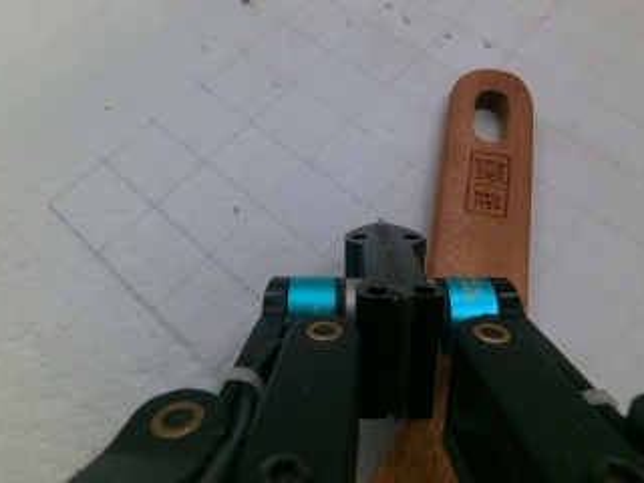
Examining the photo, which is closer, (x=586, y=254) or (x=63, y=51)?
(x=586, y=254)

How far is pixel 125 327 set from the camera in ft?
0.358

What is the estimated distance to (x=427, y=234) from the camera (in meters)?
0.118

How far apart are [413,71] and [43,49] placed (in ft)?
0.422

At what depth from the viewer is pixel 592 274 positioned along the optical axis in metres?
0.111

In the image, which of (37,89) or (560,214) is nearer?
(560,214)

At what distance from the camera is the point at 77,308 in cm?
11.2

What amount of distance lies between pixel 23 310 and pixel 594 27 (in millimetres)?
201

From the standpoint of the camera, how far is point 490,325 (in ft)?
0.230

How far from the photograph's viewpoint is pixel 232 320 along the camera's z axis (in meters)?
0.109

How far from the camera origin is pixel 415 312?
0.073 meters

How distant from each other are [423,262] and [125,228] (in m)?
0.081

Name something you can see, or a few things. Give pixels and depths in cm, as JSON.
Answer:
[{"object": "handle", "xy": [488, 190], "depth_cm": 11.4}]

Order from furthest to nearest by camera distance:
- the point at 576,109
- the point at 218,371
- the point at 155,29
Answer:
the point at 155,29 → the point at 576,109 → the point at 218,371

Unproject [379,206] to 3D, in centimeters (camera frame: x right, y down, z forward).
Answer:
(1.6, -1.0, 12.2)

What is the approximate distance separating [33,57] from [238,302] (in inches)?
4.68

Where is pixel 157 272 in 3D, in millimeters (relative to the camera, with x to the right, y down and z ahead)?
(-43, 8, 115)

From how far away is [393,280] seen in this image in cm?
7.8
